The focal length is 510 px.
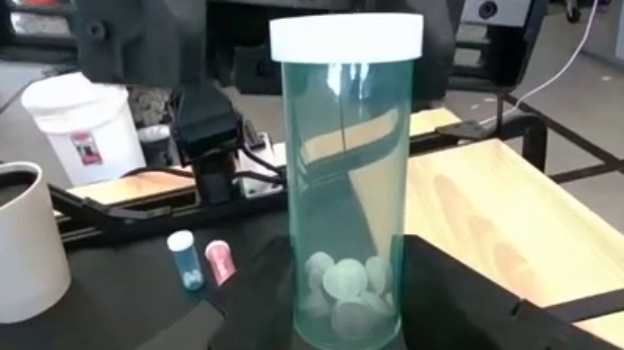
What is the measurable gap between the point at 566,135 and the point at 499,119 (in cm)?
201.0

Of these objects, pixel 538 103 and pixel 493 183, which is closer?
pixel 493 183

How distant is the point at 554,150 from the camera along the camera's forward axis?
2.328m

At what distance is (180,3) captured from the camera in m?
0.102

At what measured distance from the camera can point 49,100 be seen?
215.9 centimetres

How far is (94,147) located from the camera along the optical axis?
2.285 m

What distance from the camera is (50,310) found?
54.2 cm

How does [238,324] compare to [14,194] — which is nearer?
[238,324]

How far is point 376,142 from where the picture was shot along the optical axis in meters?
0.089

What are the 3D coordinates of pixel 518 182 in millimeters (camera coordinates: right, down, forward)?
(221, 7, 550)

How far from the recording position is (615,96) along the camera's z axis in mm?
2715

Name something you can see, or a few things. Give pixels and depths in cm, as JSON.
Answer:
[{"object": "shelf", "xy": [526, 236], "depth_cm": 47.1}]

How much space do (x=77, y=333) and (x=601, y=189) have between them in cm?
204.4

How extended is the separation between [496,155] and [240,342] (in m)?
0.590

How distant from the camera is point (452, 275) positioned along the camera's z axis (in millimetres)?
84

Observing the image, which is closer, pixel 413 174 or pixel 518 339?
pixel 518 339

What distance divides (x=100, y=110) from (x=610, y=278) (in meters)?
2.203

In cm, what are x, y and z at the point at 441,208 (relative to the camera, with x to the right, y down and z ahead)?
(13.3, 3.4, 52.8)
